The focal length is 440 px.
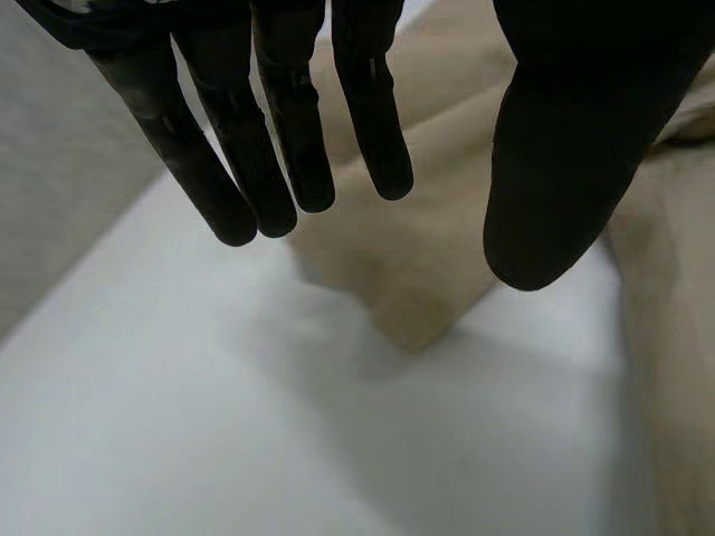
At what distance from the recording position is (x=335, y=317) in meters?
0.30

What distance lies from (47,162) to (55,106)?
0.06m

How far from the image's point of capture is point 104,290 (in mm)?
455

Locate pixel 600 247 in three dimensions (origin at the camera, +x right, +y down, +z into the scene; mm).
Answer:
(142, -14, 255)

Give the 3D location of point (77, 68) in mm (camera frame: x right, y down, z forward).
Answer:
(-309, -224, 479)

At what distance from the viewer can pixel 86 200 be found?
508 millimetres

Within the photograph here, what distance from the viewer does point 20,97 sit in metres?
0.45

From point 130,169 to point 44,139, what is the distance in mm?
89

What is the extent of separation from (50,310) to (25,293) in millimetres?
44

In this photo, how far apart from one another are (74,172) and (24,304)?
15.8cm

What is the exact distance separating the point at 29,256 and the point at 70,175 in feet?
0.33

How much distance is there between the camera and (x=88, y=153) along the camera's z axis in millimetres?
501

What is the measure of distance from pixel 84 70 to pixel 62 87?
31 millimetres

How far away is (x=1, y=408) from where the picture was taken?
0.40 metres

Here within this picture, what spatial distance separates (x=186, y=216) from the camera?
47.1 cm

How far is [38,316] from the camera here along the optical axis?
0.47 metres

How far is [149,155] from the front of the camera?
1.785ft

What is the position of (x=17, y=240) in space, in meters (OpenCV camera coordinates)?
(-0.370, -0.034, 0.471)
